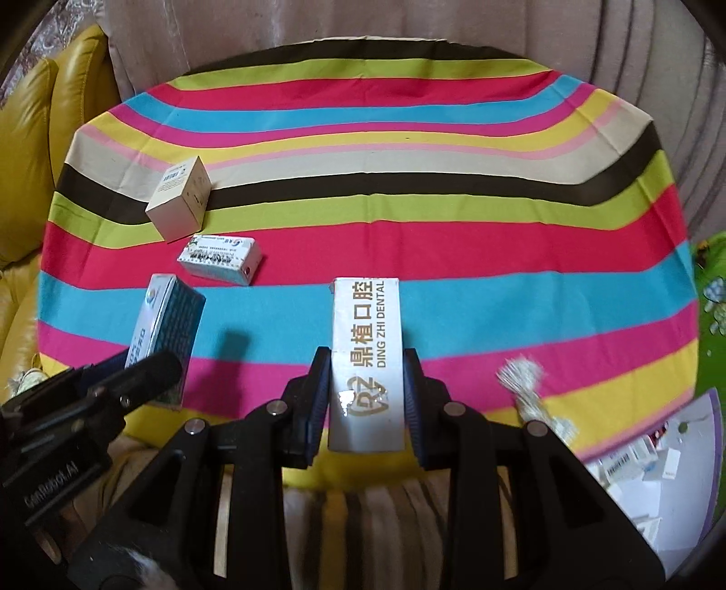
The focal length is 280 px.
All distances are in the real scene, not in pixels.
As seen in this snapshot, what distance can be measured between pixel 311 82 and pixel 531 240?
18.10 inches

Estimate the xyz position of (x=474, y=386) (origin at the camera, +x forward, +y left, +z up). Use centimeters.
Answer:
(16.0, -6.8, -6.6)

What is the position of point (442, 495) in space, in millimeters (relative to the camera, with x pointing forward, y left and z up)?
(95, -34, -95)

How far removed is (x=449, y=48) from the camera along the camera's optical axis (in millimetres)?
370

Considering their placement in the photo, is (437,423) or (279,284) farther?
(279,284)

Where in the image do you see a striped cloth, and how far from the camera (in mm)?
(454, 227), 243 mm

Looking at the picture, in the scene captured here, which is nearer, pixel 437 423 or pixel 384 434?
pixel 437 423

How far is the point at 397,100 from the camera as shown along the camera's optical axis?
0.433 m

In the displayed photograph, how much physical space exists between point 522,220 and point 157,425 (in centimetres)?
37.3

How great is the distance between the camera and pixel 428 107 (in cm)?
42.4

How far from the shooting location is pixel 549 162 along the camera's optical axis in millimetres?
322

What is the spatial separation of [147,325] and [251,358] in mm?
83

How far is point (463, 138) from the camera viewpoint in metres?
0.359

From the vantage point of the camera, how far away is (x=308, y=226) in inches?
9.89

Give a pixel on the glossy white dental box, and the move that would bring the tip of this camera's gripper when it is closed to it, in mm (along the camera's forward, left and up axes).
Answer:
(366,363), offset (-23, 1, 5)

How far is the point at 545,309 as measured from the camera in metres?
0.188

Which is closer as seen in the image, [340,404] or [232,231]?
[340,404]

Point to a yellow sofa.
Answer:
[41,150]

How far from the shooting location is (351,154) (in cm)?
33.1

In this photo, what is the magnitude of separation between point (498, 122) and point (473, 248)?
32.3 cm
